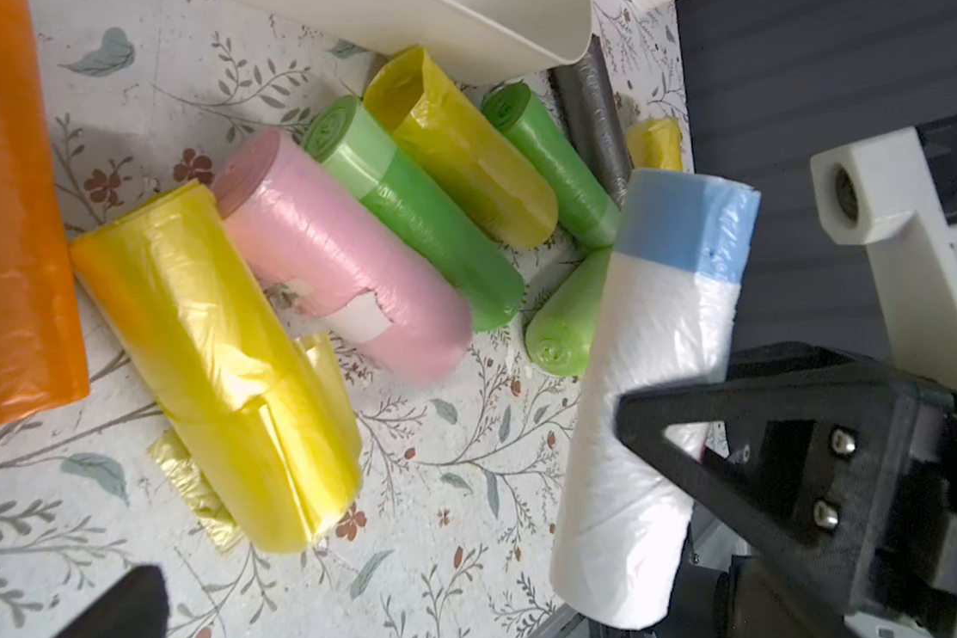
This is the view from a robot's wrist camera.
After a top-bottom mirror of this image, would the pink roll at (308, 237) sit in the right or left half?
left
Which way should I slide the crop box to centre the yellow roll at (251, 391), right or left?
left
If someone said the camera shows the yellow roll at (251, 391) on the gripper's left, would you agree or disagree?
agree
